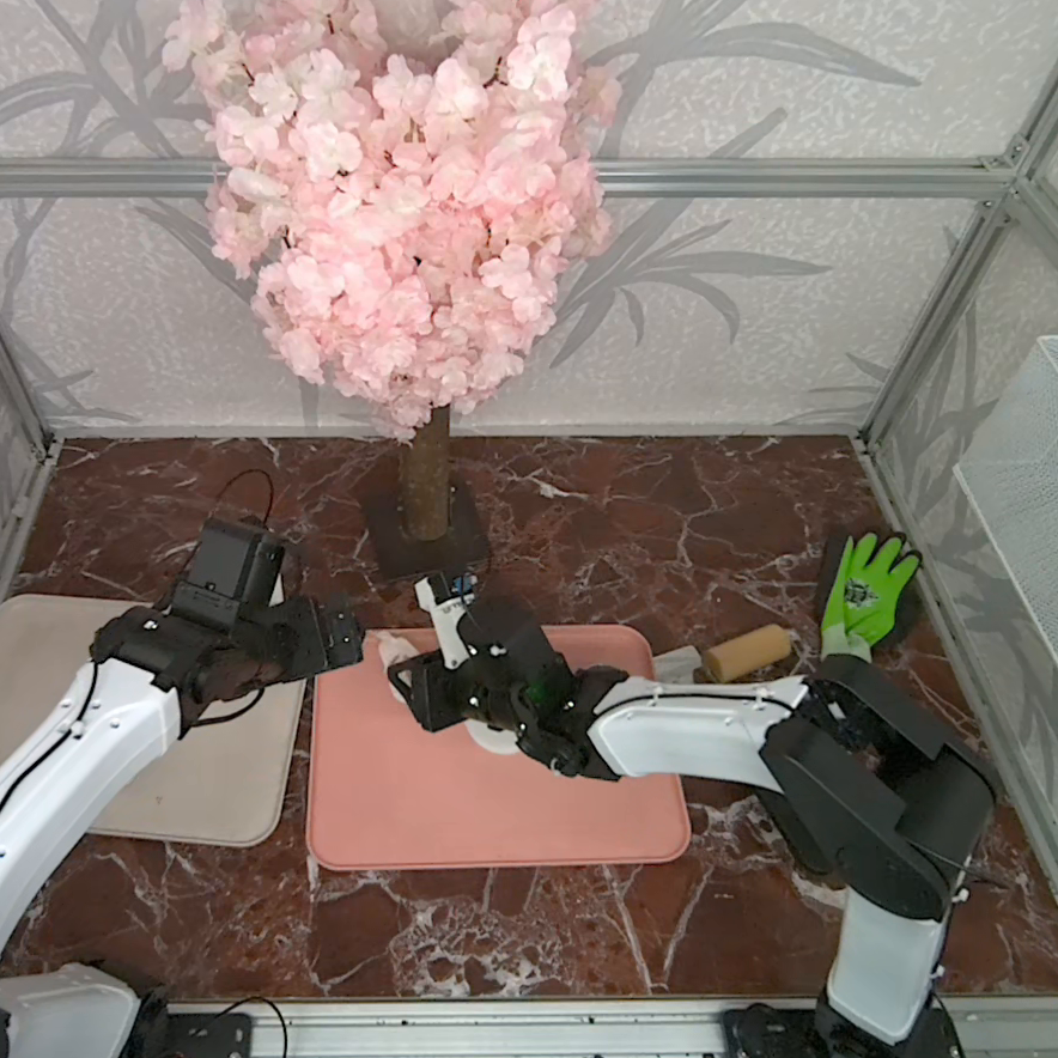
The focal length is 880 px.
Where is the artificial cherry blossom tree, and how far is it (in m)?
(412, 280), 0.679 m
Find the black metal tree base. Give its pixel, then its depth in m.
(461, 545), 1.110 m
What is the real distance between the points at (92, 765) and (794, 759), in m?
0.395
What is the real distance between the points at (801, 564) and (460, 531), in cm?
42.5
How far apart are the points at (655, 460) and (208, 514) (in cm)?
60.8
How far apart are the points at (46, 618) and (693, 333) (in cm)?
88.8
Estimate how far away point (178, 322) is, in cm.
113.0
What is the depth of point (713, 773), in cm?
59.4
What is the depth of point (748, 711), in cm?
56.0
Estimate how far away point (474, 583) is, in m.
0.816
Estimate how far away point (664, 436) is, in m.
1.240
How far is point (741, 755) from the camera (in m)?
0.555
